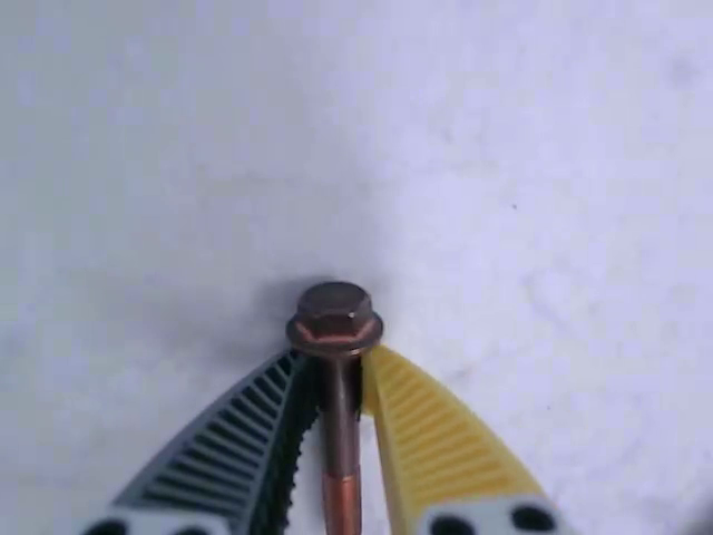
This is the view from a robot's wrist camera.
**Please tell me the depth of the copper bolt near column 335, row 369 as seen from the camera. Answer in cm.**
Close to 11.0 cm.

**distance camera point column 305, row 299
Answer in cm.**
It's about 11.0 cm away.

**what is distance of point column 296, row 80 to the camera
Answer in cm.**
It's roughly 10.2 cm from the lens.

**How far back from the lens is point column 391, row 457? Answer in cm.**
Maybe 9.2 cm.

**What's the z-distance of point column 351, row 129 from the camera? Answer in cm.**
Depth: 10.6 cm.

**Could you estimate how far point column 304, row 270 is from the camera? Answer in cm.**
11.3 cm.

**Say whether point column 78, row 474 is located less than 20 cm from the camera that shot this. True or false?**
true

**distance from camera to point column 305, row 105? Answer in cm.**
10.3 cm, roughly.

